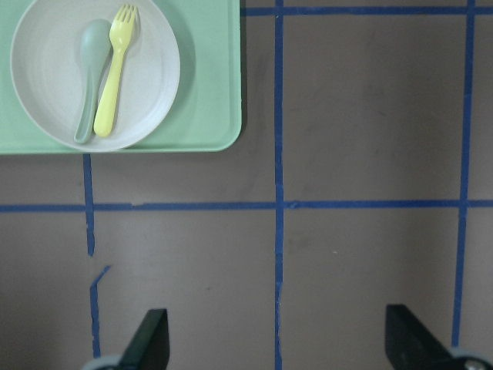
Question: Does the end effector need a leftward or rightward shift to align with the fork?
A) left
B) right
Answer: A

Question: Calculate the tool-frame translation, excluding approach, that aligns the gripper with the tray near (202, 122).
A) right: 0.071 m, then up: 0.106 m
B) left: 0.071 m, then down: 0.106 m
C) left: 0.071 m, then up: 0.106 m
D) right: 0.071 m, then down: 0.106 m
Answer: C

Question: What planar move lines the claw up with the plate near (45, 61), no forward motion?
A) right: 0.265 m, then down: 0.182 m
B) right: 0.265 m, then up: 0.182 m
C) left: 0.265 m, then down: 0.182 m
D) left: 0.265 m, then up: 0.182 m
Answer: D

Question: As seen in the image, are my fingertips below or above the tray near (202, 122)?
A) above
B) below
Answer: B

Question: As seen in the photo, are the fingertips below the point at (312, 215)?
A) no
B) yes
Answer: B

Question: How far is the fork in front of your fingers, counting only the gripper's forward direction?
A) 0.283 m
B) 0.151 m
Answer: A

